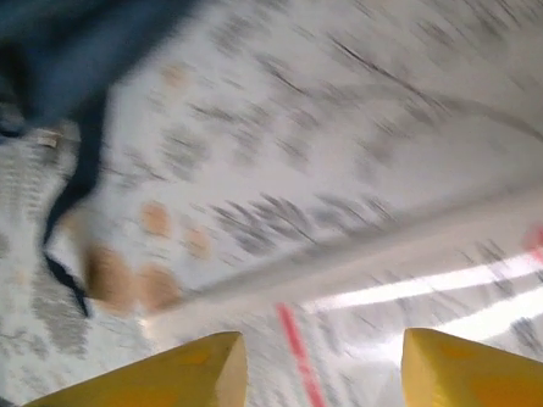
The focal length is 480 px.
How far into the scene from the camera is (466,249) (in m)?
0.148

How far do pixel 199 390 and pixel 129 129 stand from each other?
18.1 centimetres

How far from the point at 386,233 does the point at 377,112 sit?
42mm

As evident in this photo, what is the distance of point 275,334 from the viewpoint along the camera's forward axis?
0.206 metres

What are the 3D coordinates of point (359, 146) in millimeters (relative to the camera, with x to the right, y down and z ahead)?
(31, -20, 163)

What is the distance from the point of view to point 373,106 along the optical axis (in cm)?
15.7

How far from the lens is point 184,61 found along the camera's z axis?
0.202m

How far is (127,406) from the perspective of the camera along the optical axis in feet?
0.248

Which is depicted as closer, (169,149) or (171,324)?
(169,149)

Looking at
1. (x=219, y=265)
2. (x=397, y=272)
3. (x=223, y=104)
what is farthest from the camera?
(x=219, y=265)

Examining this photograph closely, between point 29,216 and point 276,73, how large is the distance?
0.666ft

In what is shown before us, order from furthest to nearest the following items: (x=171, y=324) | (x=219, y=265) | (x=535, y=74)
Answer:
(x=171, y=324) → (x=219, y=265) → (x=535, y=74)

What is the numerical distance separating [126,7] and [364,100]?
0.089m

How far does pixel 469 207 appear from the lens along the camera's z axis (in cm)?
14.5

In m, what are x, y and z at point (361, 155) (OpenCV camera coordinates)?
(0.031, -0.017, 0.163)

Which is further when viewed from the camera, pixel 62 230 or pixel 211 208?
pixel 62 230

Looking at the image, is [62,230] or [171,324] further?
[62,230]

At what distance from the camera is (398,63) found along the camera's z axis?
5.82 inches

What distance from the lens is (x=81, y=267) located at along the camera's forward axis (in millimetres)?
282

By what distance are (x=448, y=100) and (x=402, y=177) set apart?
30 mm

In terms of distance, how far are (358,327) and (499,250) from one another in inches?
2.45

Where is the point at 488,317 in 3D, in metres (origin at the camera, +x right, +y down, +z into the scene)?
(0.070, 0.037, 0.149)

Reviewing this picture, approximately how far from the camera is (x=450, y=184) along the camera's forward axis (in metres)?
0.147
